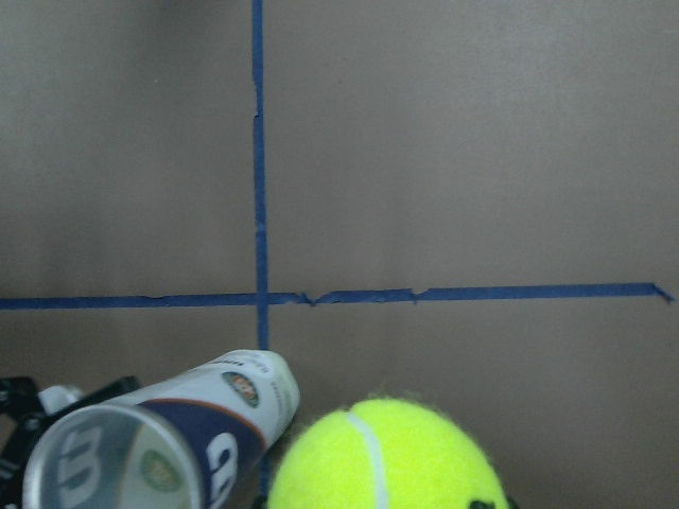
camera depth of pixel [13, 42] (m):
0.48
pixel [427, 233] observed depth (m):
0.40
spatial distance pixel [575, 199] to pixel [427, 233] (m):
0.12
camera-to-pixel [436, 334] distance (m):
0.39
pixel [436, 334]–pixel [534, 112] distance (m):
0.20
